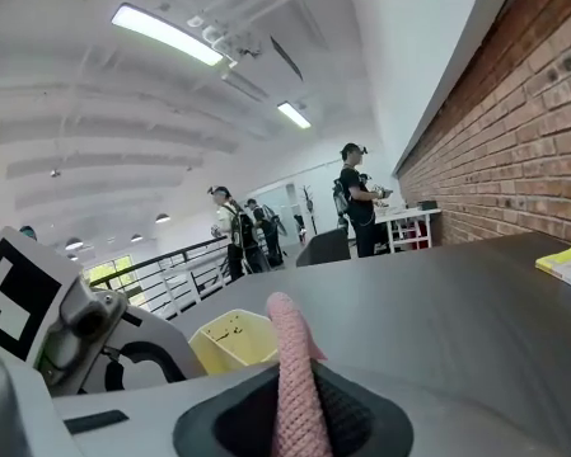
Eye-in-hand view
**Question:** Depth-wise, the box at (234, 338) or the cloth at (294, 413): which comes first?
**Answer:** That's the cloth.

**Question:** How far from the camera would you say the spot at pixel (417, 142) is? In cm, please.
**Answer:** It's 174.2 centimetres away.

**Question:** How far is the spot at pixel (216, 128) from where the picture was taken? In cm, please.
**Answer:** About 430.3 centimetres from the camera.

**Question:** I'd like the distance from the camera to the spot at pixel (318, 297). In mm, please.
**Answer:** Estimated at 430 millimetres.

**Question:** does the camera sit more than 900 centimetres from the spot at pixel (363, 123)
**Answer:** nope

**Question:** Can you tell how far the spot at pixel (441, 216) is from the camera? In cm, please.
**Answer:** Around 148.5 centimetres.

